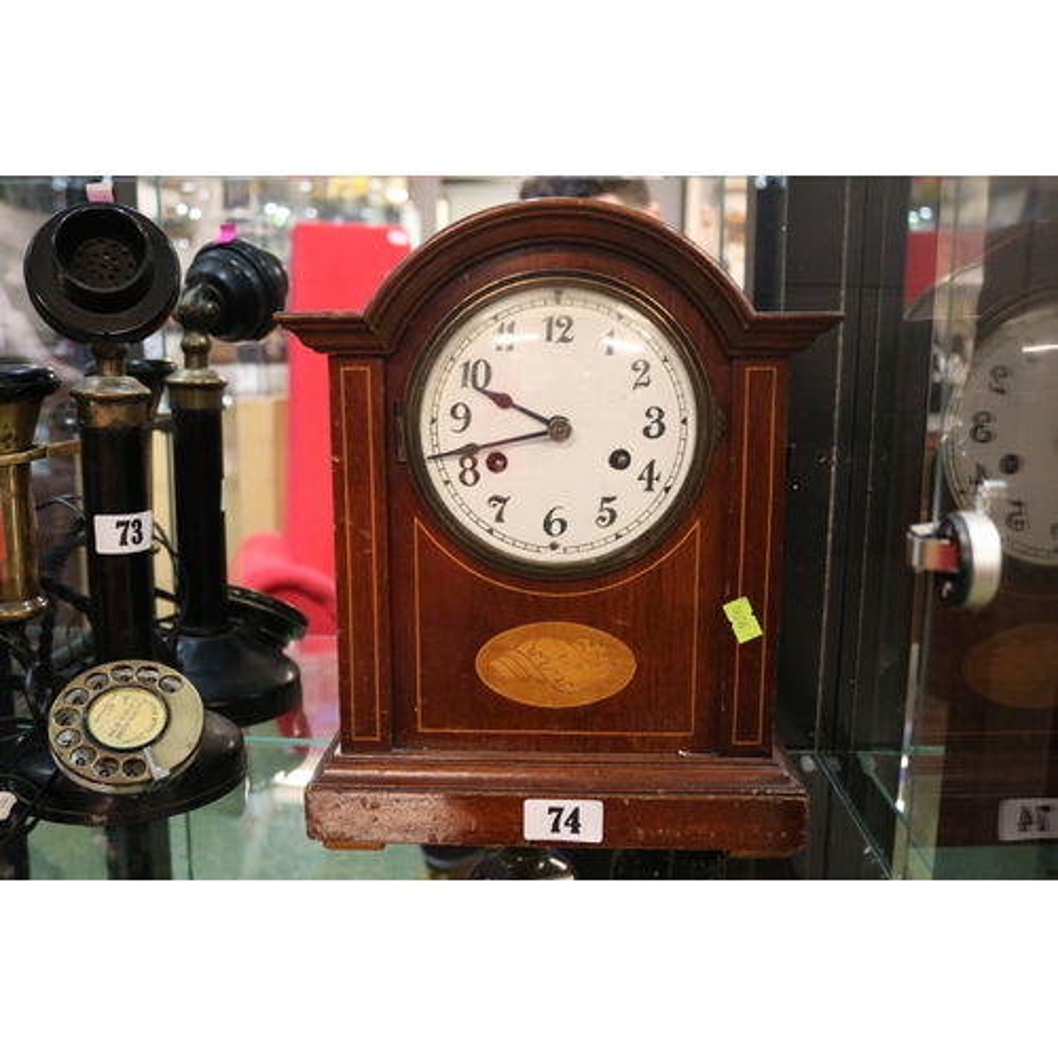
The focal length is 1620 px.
Query: Tell me how far into the scene the white dial of wall clock at (559, 428) sits, measured from the camera. (Unit: mm) Reply in plain English.
Result: Roughly 785 mm.
Query: Range to the wooden clock case? (Unit: mm) Reply in plain English.
Result: Around 798 mm.
Query: At what distance from the camera does the telephone receiver at (115, 413) appear? (Unit: mm) Reply in plain English.
Result: About 838 mm from the camera.
Query: In this picture, how far from the camera is the clock plinth base? (Unit: mm) Reply in plain English.
Result: The clock plinth base sits about 793 mm away.
